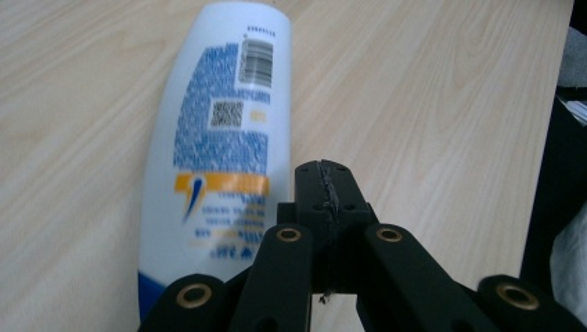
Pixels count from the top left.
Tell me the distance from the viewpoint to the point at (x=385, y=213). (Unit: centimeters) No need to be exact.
16cm
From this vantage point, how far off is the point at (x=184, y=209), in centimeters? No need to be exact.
11cm
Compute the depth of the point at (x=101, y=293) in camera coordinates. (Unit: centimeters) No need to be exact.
12cm
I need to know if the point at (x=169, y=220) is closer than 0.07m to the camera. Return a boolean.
false
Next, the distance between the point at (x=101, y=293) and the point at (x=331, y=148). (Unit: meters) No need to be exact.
0.13m
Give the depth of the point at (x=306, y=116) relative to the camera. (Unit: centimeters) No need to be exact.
17cm
